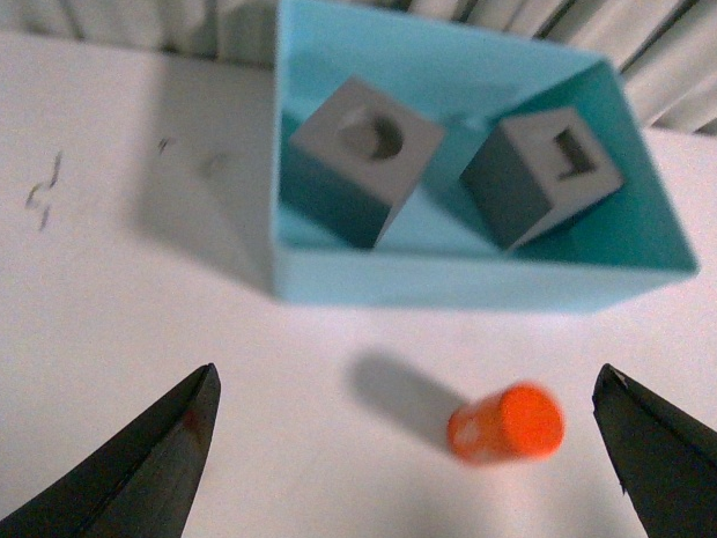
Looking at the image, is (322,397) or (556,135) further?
(556,135)

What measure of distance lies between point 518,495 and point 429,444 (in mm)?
76

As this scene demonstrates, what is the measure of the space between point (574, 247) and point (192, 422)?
441mm

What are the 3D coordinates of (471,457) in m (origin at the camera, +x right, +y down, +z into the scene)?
(0.080, 0.133, 0.325)

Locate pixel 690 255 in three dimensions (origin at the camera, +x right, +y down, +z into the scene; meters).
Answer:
(0.253, -0.010, 0.349)

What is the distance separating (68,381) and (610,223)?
450 mm

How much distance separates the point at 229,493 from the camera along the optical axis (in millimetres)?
297

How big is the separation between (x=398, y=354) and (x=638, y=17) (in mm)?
388

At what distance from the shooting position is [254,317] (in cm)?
35.3

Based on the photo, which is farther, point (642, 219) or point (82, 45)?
point (82, 45)

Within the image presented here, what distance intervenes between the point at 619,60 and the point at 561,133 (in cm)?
15.2

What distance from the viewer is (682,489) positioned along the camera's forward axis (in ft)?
0.251

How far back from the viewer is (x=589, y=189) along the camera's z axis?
0.382 metres

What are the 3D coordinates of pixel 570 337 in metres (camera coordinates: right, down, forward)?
(0.190, 0.061, 0.413)

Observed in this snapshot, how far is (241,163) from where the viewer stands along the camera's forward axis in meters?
0.407

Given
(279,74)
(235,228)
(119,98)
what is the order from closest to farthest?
(279,74), (235,228), (119,98)

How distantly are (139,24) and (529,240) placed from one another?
0.406m

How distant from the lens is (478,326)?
15.53 inches

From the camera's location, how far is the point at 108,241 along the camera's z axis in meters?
0.351

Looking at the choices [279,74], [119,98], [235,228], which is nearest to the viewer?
[279,74]

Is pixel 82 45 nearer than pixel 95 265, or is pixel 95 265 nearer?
pixel 95 265

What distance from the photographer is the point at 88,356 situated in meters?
0.313

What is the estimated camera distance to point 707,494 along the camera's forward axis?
0.236 ft
